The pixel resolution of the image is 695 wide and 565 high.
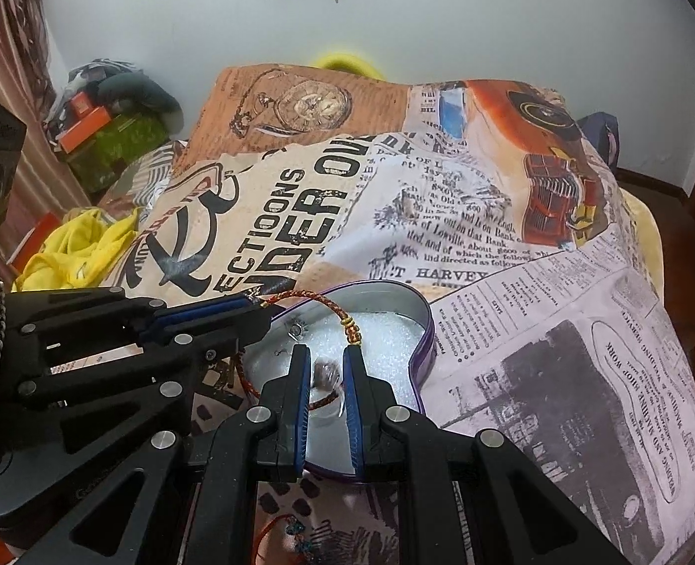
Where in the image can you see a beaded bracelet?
[304, 545]

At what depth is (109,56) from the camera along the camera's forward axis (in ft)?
3.086

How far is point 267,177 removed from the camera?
0.273 metres

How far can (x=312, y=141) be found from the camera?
0.389m

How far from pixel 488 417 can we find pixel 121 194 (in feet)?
3.809

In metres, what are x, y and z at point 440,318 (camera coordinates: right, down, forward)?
(0.055, 0.021, 0.175)

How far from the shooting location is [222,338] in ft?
0.371

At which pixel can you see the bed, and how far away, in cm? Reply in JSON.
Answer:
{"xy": [555, 374], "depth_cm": 13.2}

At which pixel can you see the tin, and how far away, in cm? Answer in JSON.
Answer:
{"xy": [423, 319], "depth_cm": 14.4}

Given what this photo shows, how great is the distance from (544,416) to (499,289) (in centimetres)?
8.5

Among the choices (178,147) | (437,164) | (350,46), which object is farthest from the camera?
(350,46)

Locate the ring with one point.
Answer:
[326, 374]

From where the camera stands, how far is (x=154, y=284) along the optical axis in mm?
214

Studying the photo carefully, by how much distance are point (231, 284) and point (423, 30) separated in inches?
49.32

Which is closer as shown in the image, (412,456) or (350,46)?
(412,456)

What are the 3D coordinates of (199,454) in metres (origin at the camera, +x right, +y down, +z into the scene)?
(-0.036, 0.043, 0.061)

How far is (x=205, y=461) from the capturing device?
0.193 feet

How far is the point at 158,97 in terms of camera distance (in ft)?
3.722

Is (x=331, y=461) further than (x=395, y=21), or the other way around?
(x=395, y=21)

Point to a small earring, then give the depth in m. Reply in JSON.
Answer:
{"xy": [297, 330], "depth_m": 0.166}

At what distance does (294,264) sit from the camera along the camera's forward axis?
0.202 metres

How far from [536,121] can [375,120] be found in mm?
289
